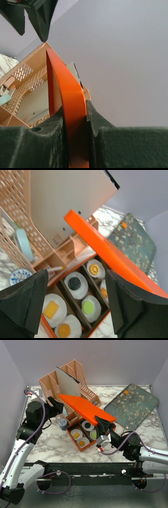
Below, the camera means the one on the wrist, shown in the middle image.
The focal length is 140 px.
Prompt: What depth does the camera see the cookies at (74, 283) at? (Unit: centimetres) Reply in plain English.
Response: Measured from the camera, the cookies at (74, 283) is 48.4 cm away.

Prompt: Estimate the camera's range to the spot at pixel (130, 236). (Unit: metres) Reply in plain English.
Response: Measured from the camera, the spot at pixel (130, 236) is 0.795 m away.

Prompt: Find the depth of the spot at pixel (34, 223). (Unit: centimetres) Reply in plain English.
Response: The spot at pixel (34, 223) sits 42.3 cm from the camera.

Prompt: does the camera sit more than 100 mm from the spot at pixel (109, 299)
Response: yes

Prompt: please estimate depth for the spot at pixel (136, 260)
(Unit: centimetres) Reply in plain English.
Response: Relative to the camera, the spot at pixel (136, 260) sits at a depth of 75.2 cm.

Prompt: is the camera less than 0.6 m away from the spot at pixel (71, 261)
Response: yes

